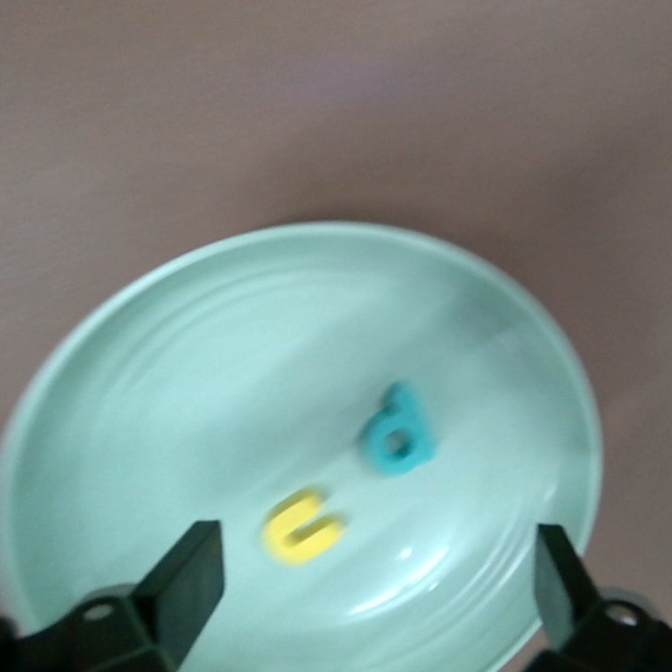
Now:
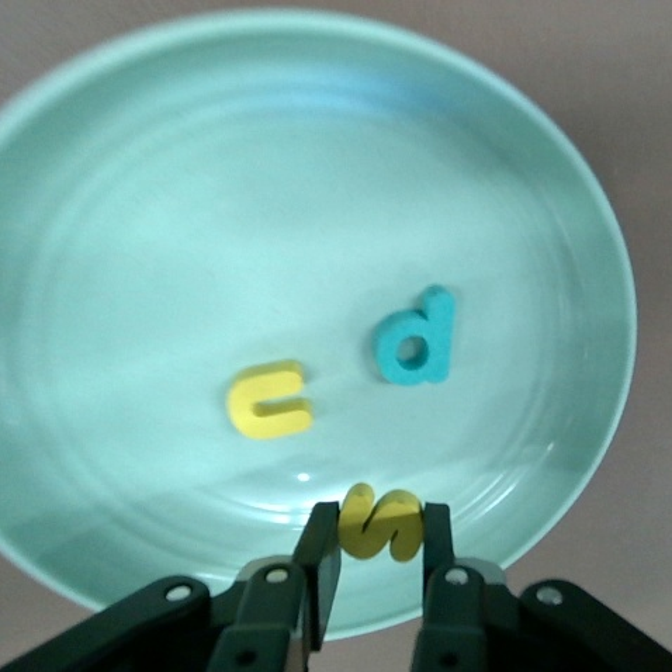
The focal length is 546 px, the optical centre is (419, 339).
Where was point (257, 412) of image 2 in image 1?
[292, 542]
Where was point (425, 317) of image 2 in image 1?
[396, 411]
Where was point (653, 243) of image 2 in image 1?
[568, 269]
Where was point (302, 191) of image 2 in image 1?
[255, 357]
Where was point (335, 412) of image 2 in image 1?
[358, 516]
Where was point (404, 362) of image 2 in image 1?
[395, 454]
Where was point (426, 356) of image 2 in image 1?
[412, 442]
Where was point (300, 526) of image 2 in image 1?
[370, 622]
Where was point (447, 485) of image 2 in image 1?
[482, 537]
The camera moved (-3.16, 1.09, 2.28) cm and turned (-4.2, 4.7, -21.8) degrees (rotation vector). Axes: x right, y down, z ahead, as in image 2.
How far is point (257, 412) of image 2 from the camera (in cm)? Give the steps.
Same point in image 1: (292, 542)
Lens distortion: small
Corrected for the turn = (292, 542) rotated by (4.2, -4.7, 21.8) degrees = (188, 434)
Disparity in x = 188 - 257 = -69 px
Pixels from centre = 188 - 419 = -231 px
Depth = (focal length · move right - pixels from centre · move ahead) / disparity = (546 · (-3.16) - (-231) · 2.28) / (-69) = (-1725.36 - (-526.68)) / (-69) = -1198.68 / (-69) = 17.4 cm
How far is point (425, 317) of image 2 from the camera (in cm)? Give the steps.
Same point in image 1: (396, 411)
Lens distortion: small
Corrected for the turn = (396, 411) rotated by (4.2, -4.7, 21.8) degrees = (334, 350)
Disparity in x = 334 - 425 = -91 px
Pixels from centre = 334 - 419 = -85 px
Depth = (focal length · move right - pixels from centre · move ahead) / disparity = (546 · (-3.16) - (-85) · 2.28) / (-91) = (-1725.36 - (-193.8)) / (-91) = -1531.56 / (-91) = 16.8 cm
